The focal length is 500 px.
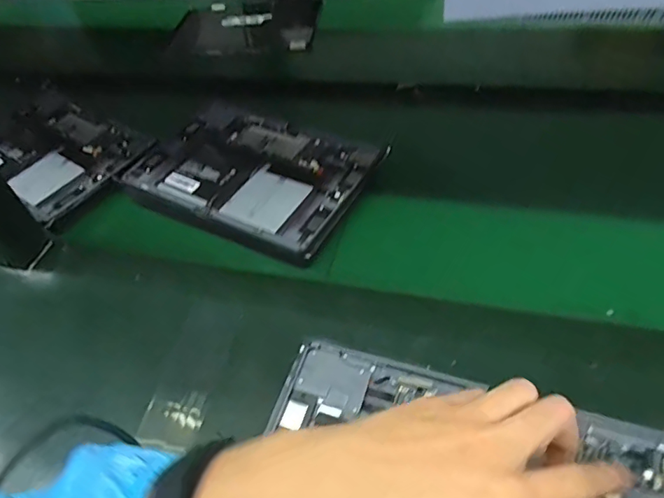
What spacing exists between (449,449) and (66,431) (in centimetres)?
20.7

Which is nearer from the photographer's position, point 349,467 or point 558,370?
point 349,467

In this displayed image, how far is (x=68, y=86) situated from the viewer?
0.873m

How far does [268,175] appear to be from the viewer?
0.549 m

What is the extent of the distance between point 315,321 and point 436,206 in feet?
0.662

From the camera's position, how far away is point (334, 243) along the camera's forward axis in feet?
1.649

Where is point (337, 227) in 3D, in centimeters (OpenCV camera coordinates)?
(0.6, -2.2, 51.0)

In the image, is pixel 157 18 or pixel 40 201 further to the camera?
pixel 157 18

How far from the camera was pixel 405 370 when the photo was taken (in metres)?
0.334

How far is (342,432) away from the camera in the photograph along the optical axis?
243 mm

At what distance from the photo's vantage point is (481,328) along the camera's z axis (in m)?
0.413

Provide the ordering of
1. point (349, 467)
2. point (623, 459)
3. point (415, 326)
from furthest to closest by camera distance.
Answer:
point (415, 326)
point (623, 459)
point (349, 467)

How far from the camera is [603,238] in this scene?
1.689ft

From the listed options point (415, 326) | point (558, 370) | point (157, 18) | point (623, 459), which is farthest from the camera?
point (157, 18)

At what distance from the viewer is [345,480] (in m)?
0.227

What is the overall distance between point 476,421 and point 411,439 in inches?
1.31

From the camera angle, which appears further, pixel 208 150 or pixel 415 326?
pixel 208 150

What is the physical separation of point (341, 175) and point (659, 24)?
1.196ft

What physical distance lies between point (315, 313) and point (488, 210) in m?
0.238

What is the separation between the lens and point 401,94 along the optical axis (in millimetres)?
672

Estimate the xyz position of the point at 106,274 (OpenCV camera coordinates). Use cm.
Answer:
(-23.0, 2.6, 51.2)

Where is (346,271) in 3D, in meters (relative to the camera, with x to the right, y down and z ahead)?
(0.015, 0.022, 0.493)

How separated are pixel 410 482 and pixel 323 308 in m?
0.225
